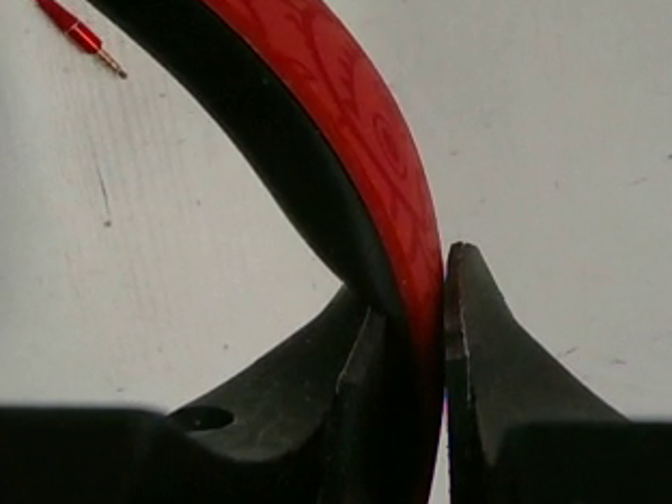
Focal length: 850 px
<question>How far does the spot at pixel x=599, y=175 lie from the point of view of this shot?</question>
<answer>44.7 centimeters.</answer>
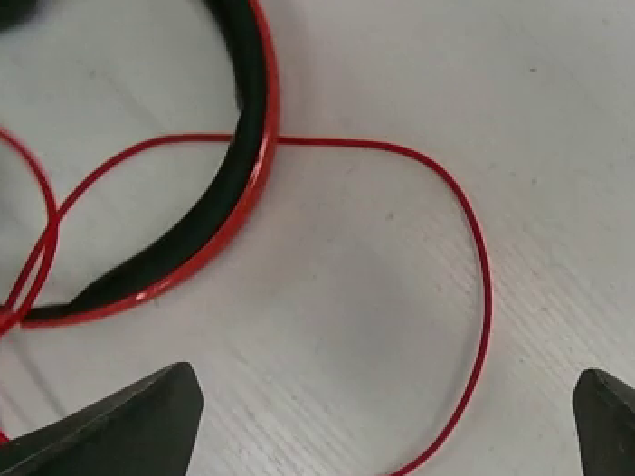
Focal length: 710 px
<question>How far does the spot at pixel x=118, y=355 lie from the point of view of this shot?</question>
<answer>29.6 centimeters.</answer>
